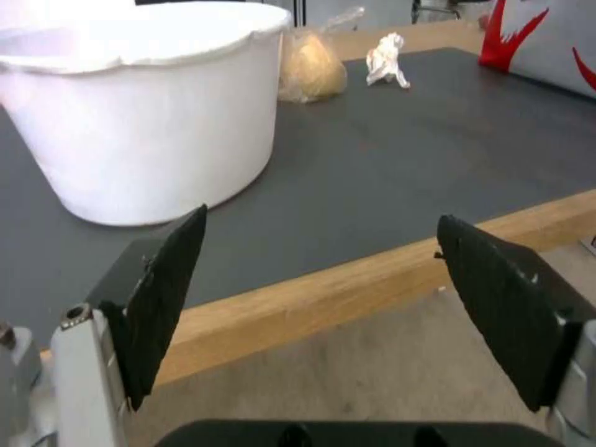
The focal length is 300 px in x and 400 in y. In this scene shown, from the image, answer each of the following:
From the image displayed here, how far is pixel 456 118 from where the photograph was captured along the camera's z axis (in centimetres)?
34.8

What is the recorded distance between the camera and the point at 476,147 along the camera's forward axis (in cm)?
29.7

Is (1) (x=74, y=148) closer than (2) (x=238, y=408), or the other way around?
(1) (x=74, y=148)

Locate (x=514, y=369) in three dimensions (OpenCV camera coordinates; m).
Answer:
(0.060, 0.031, 0.082)

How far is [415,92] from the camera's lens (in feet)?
1.371

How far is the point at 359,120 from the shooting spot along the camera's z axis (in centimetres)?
35.7

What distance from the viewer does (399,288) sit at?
0.633ft

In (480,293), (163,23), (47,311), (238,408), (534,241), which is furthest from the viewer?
(238,408)

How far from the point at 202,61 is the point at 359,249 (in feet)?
0.431

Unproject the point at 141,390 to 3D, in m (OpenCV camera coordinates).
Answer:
(-0.042, 0.034, 0.081)

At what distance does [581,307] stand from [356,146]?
0.809ft

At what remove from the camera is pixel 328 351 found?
1.134m

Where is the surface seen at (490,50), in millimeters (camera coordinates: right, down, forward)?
(303, -203, 472)

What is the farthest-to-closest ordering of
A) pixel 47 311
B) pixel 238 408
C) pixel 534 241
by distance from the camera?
pixel 238 408, pixel 534 241, pixel 47 311

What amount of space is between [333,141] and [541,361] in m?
0.263

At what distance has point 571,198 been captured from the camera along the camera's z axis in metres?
0.235

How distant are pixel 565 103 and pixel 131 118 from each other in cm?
46.9

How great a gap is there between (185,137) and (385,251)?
0.466ft

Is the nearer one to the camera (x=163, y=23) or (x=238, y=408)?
(x=163, y=23)

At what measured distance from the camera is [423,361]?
42.95 inches

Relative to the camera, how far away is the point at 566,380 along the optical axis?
0.069m

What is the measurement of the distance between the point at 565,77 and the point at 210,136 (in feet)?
1.451
